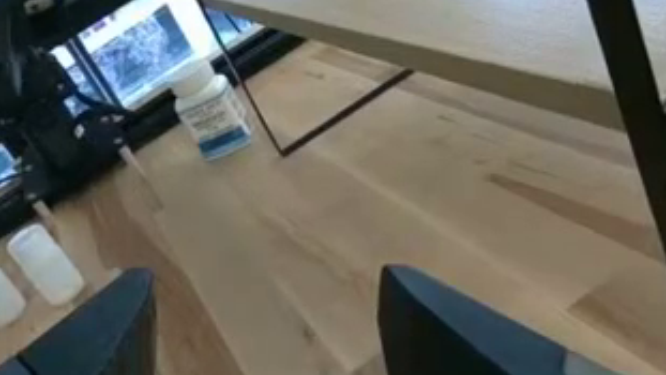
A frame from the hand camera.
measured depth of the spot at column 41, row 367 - 0.067m.
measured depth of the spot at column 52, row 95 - 0.695m.
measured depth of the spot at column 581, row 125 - 0.419m.
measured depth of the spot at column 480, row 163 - 0.429m.
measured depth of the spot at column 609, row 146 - 0.396m.
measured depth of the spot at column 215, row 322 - 0.400m.
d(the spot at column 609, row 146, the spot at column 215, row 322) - 0.235m.
